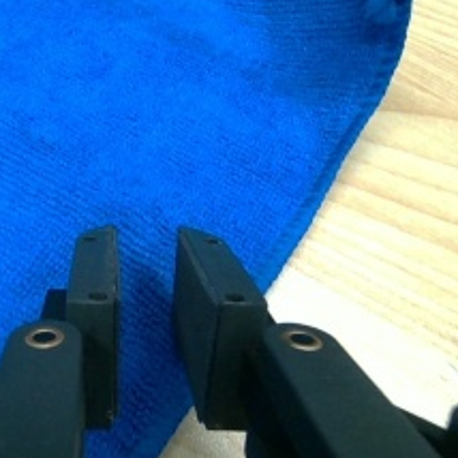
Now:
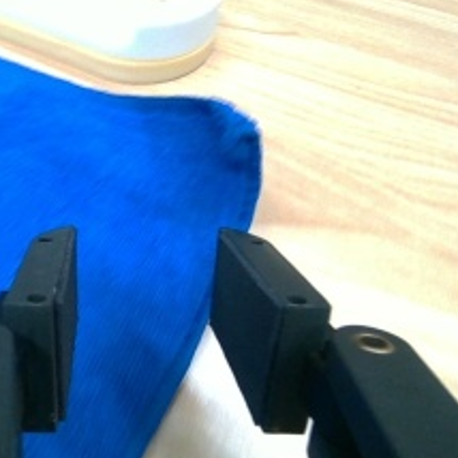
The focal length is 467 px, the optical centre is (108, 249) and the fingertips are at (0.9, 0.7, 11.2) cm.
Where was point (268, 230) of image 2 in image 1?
[385, 116]
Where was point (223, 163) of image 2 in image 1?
[360, 33]
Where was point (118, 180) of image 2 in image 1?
[236, 57]
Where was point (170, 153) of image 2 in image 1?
[295, 30]
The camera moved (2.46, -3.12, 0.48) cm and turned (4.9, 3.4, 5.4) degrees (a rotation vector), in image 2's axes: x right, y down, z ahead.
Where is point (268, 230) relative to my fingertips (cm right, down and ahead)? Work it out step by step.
In image 1: (385, 116)
Lens distortion: small
With the camera's turn undone = (385, 116) rotated by (-4.9, -3.4, -5.4) degrees = (332, 139)
Disparity in y = 139 − 230 = -91 px
Pixels from centre = 139 − 249 = -110 px
Depth = (focal length × move down − pixels from centre × move ahead) ÷ disparity = (467 × (-3.12) − (-110) × 0.48) ÷ (-91) = (-1457.04 − (-52.8)) ÷ (-91) = -1404.24 ÷ (-91) = 15.4 cm
Right of the camera = (x − centre x) × depth ÷ focal length = (268 − 108) × 15.4 ÷ 467 = 5.3 cm
Down from the camera = (y − centre y) × depth ÷ focal length = (230 − 249) × 15.4 ÷ 467 = -0.6 cm
Offset = (right, down, depth) − fingertips = (5.3, -0.6, 15.4) − (0.9, 0.7, 11.2) = (4.4, -1.3, 4.2) cm
Between the fingers? no
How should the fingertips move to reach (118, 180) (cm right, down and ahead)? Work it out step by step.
In image 1: (236, 57)
Lens distortion: small
With the camera's turn undone = (236, 57) rotated by (-4.9, -3.4, -5.4) degrees = (187, 95)
Disparity in y = 95 − 180 = -85 px
Pixels from centre = 95 − 249 = -154 px
Depth = (focal length × move down − pixels from centre × move ahead) ÷ disparity = (467 × (-3.12) − (-154) × 0.48) ÷ (-85) = (-1457.04 − (-73.92)) ÷ (-85) = -1383.12 ÷ (-85) = 16.3 cm
Right of the camera = (x − centre x) × depth ÷ focal length = (118 − 108) × 16.3 ÷ 467 = 0.3 cm
Down from the camera = (y − centre y) × depth ÷ focal length = (180 − 249) × 16.3 ÷ 467 = -2.4 cm
Offset = (right, down, depth) − fingertips = (0.3, -2.4, 16.3) − (0.9, 0.7, 11.2) = (-0.6, -3.1, 5.1) cm
Between the fingers? no
